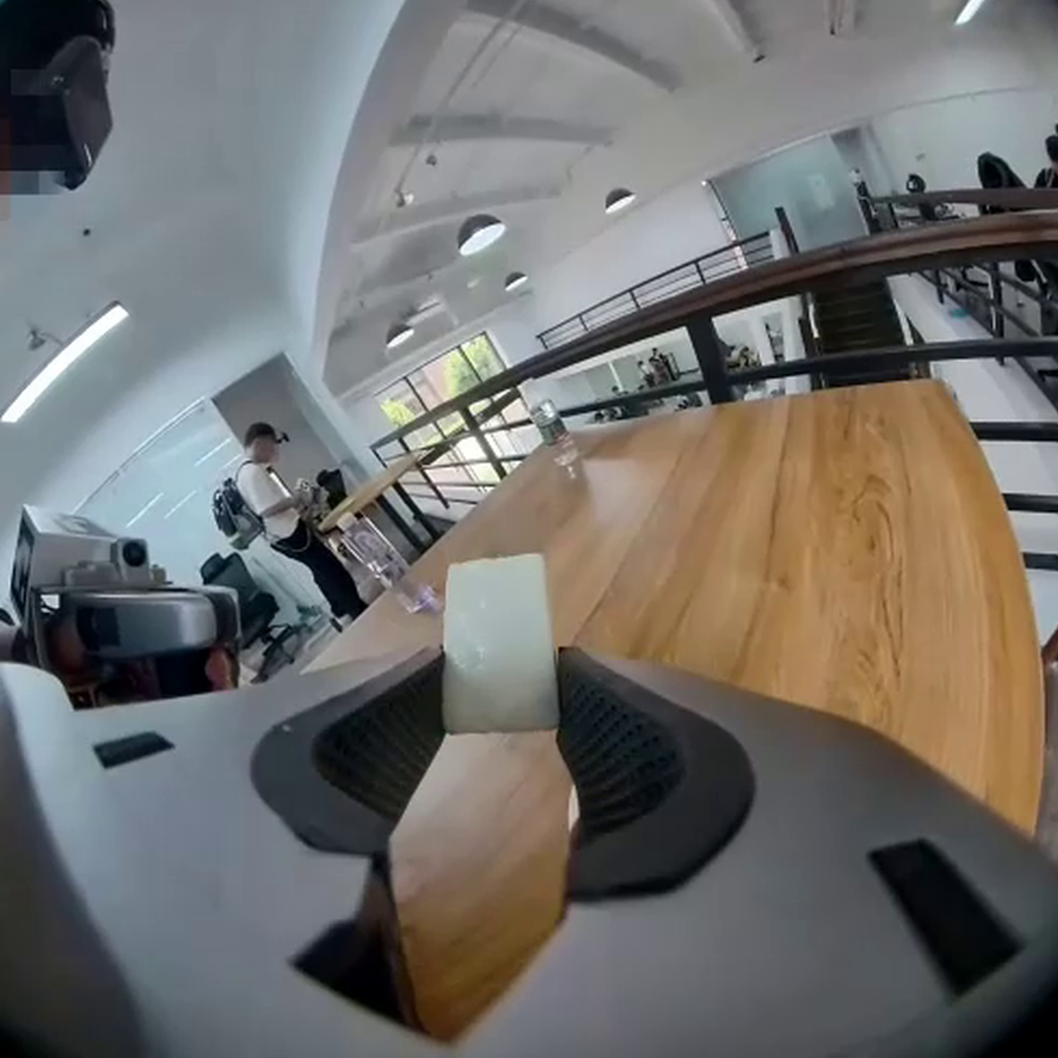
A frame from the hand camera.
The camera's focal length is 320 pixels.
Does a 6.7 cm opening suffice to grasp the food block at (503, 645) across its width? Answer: Yes.
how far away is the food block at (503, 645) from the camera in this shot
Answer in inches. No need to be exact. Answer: 4
